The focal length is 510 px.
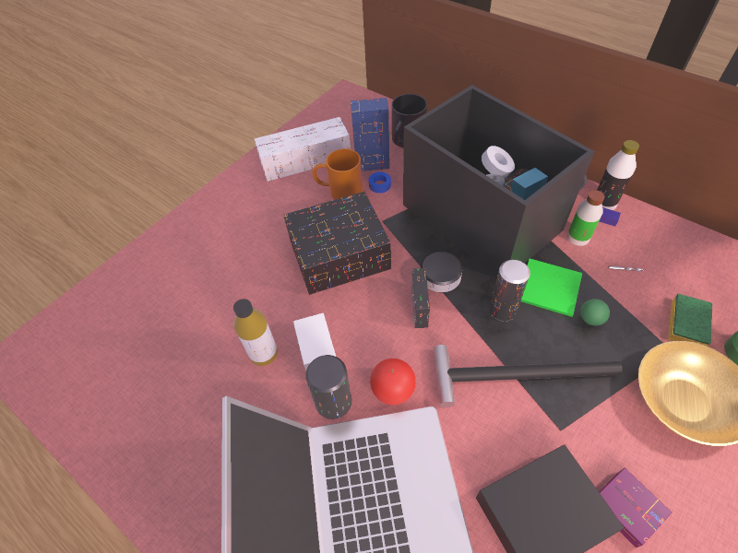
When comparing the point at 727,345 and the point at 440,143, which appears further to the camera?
the point at 440,143

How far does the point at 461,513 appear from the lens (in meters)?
0.776

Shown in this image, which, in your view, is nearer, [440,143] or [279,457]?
[279,457]

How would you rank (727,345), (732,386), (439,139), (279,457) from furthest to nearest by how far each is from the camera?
(439,139)
(727,345)
(732,386)
(279,457)

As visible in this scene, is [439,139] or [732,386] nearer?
[732,386]

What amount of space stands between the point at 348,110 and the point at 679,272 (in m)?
0.908

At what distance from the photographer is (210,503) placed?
813 millimetres

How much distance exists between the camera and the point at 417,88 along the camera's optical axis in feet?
4.947

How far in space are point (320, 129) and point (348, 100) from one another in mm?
240

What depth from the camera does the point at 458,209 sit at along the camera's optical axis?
1.021 metres

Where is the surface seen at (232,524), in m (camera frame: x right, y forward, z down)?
(-0.169, 0.625, 0.307)

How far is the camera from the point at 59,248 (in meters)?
2.136

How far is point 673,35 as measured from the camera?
2135 mm

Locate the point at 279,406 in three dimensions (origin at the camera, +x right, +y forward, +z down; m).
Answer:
(-0.161, 0.904, 0.233)

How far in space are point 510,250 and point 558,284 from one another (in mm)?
141

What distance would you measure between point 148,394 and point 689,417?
950 millimetres

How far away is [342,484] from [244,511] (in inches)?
7.82

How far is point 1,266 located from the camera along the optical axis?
6.860 ft

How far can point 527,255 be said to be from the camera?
3.421 ft

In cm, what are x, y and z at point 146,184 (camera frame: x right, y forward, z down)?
(-103.2, 234.5, -42.5)

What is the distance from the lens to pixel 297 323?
931 millimetres

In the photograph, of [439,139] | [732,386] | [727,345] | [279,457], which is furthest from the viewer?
[439,139]

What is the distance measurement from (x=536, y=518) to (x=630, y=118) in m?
0.915
